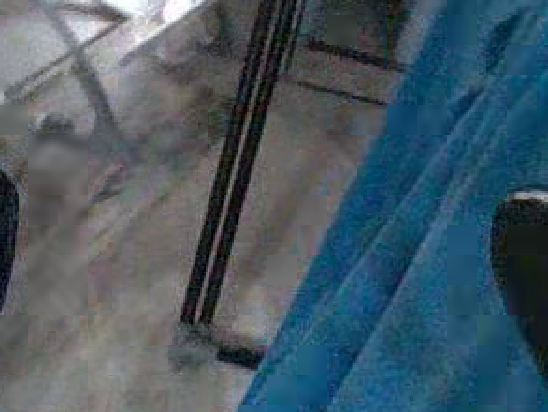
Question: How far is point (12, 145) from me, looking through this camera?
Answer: 112.6 cm.

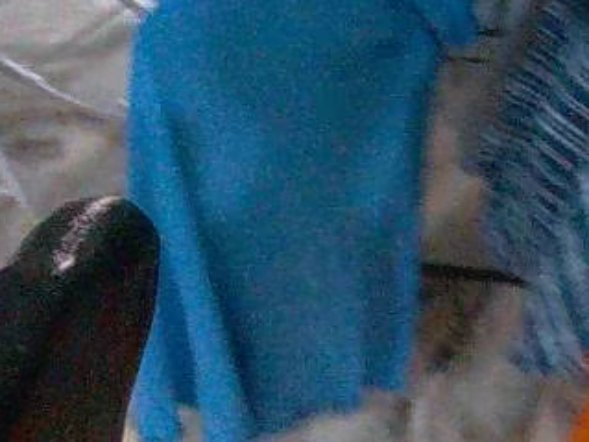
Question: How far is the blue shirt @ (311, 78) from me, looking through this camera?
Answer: 49.0 cm.

